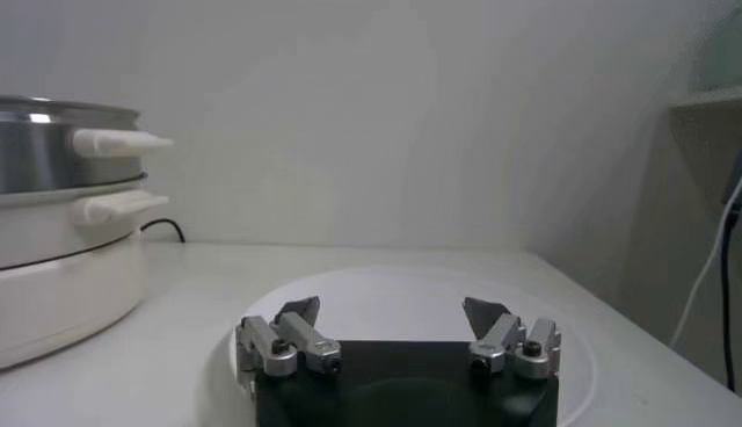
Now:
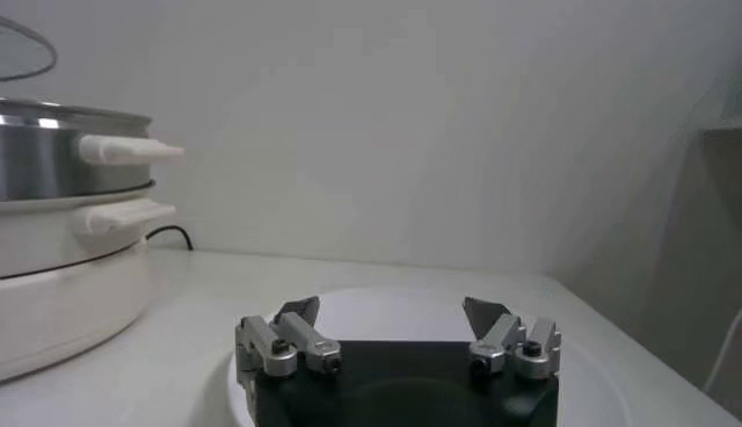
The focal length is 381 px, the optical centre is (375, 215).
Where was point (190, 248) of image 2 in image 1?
[182, 241]
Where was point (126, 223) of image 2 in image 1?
[123, 212]
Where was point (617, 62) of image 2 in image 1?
[589, 44]
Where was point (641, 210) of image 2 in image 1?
[616, 186]
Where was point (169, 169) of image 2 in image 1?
[159, 162]
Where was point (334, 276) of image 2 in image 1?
[325, 261]
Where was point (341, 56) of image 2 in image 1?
[323, 45]
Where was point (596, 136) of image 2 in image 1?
[572, 116]
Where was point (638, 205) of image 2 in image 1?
[613, 182]
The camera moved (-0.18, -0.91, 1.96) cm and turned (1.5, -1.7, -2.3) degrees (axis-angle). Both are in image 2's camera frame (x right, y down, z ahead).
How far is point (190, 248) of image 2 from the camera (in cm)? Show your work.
Match in image 1: (182, 241)
Lens distortion: small
Corrected for the turn = (182, 241) rotated by (-1.5, 1.7, 2.3) degrees = (195, 243)
Parallax in x = 195 - 190 = 5 px, too small to triangulate
Estimated depth ≈ 69.2 cm
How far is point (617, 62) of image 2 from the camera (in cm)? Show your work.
Match in image 1: (589, 44)
Lens distortion: small
Corrected for the turn = (589, 44) rotated by (-1.5, 1.7, 2.3) degrees = (608, 62)
Parallax in x = 608 - 617 = -9 px, too small to triangulate
Estimated depth ≈ 61.2 cm
